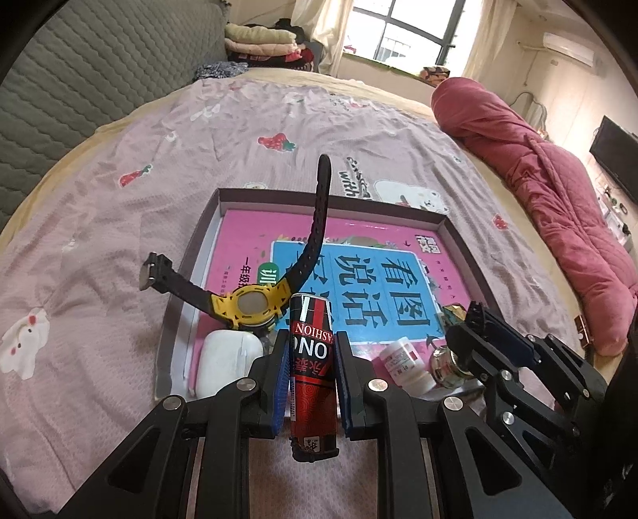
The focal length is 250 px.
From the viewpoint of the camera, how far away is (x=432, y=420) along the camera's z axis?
0.205 ft

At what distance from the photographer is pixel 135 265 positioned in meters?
0.197

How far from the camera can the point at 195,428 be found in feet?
0.199

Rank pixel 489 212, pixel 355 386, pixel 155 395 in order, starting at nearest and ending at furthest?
pixel 355 386, pixel 155 395, pixel 489 212

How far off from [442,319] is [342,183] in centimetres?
24.8

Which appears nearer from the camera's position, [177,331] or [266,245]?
[177,331]

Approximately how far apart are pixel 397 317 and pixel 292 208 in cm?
16.8

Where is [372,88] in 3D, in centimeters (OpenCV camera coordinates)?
(36.5, -118.4, 121.5)

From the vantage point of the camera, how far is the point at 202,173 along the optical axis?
0.310 metres

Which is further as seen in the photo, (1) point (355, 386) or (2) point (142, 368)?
(2) point (142, 368)

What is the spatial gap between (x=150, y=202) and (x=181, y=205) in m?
0.047

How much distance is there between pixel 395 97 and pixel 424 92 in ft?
5.154

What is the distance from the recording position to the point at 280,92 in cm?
63.4

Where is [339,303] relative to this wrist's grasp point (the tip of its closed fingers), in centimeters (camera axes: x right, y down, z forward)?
(2.2, -0.8, 8.6)

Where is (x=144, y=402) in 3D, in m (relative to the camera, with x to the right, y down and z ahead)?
(-0.119, 0.090, 0.123)

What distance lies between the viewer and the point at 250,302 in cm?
18.4

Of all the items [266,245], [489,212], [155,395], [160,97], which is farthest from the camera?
[160,97]

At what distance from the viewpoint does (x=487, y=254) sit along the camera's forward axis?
0.328 meters

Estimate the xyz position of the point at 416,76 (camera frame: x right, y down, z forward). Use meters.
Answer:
(1.153, -2.246, 1.964)

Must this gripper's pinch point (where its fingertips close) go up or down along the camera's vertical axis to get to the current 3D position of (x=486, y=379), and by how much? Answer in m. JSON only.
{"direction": "down", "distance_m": 0.023}

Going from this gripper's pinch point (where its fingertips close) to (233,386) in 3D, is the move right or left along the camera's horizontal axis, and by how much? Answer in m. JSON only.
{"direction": "left", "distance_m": 0.028}

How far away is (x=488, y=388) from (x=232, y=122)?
0.578 metres

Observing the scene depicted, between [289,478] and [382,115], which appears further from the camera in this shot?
[382,115]

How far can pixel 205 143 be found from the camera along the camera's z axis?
36.7 centimetres

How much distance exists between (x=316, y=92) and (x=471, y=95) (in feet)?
1.955

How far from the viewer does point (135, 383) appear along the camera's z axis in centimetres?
13.4

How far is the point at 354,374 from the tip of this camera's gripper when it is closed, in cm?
4.7
